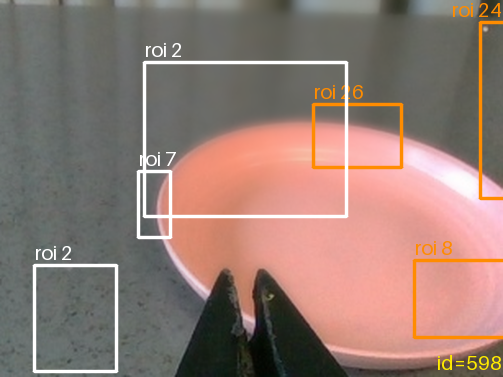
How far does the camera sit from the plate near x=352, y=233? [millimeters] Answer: 380 millimetres
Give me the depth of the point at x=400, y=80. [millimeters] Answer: 589 millimetres
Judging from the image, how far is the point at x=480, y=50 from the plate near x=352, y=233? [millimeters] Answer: 368 millimetres
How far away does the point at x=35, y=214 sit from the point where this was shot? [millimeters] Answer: 377 millimetres
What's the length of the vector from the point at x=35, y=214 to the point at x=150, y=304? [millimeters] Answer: 103 millimetres
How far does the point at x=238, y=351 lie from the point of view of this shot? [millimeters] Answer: 81 millimetres
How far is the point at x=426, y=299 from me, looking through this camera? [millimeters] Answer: 340 millimetres
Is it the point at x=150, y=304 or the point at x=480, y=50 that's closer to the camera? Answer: the point at x=150, y=304
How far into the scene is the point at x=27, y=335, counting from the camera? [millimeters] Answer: 298 millimetres
